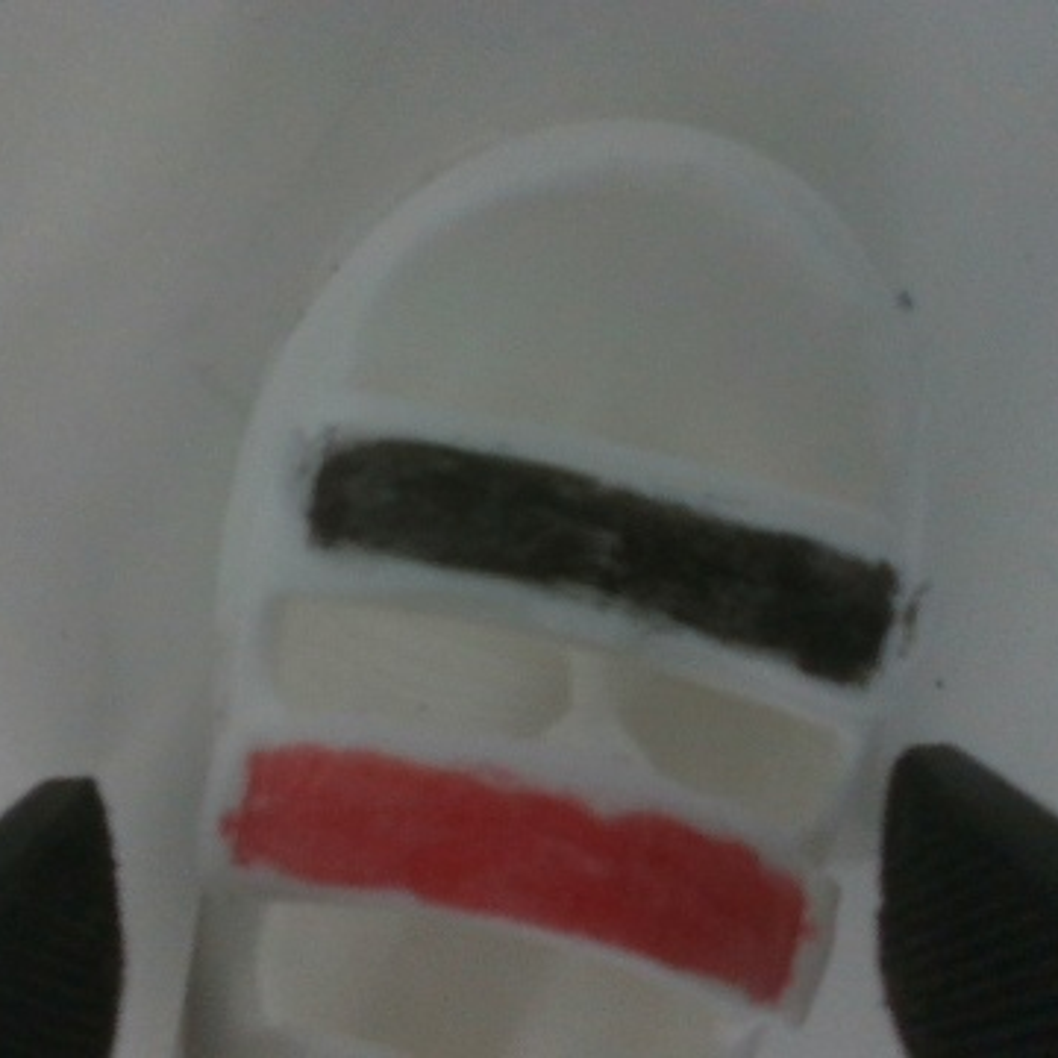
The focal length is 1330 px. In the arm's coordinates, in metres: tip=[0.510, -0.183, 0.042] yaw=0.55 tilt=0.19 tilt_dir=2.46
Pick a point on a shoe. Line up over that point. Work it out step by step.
Shoe: pixel (580, 621)
Going straight down, the gripper lands at: (504, 876)
Error right in the image ≈ 0.006 m
Error up in the image ≈ 0.029 m
Image right, in the arm's axes = (cos(yaw), sin(yaw)) = (cos(0.55), sin(0.55)) = (0.853, 0.523)
Image up, in the arm's axes = (-sin(yaw), cos(yaw)) = (-0.523, 0.853)
Move = error right * image right + error up * image up = 0.006 * (0.853, 0.523) + 0.029 * (-0.523, 0.853) = (-0.010, 0.028) m
New position = tip + move = (0.510, -0.183) + (-0.010, 0.028) = (0.500, -0.155) m
Distance to move = sqrt((-0.010)^2 + 0.028^2) = 0.030 m
Lined up to begin with (within 0.02 m)? 0.030 >= 0.02, so no
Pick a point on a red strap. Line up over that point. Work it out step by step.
Red strap: pixel (521, 862)
Going straight down, the gripper lands at: (504, 876)
Error right in the image ≈ 0.002 m
Error up in the image ≈ 0.015 m
Image right, in the arm's axes = (cos(yaw), sin(yaw)) = (cos(0.55), sin(0.55)) = (0.853, 0.523)
Image up, in the arm's axes = (-sin(yaw), cos(yaw)) = (-0.523, 0.853)
Move = error right * image right + error up * image up = 0.002 * (0.853, 0.523) + 0.015 * (-0.523, 0.853) = (-0.006, 0.014) m
New position = tip + move = (0.510, -0.183) + (-0.006, 0.014) = (0.504, -0.169) m
Distance to move = sqrt((-0.006)^2 + 0.014^2) = 0.015 m
Lined up to begin with (within 0.02 m)? 0.015 < 0.02, so yes
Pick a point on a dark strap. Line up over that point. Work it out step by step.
Dark strap: pixel (606, 551)
Going straight down, the gripper lands at: (504, 876)
Error right in the image ≈ 0.009 m
Error up in the image ≈ 0.034 m
Image right, in the arm's axes = (cos(yaw), sin(yaw)) = (cos(0.55), sin(0.55)) = (0.853, 0.523)
Image up, in the arm's axes = (-sin(yaw), cos(yaw)) = (-0.523, 0.853)
Move = error right * image right + error up * image up = 0.009 * (0.853, 0.523) + 0.034 * (-0.523, 0.853) = (-0.010, 0.034) m
New position = tip + move = (0.510, -0.183) + (-0.010, 0.034) = (0.500, -0.149) m
Distance to move = sqrt((-0.010)^2 + 0.034^2) = 0.035 m
Lined up to begin with (within 0.02 m)? 0.035 >= 0.02, so no
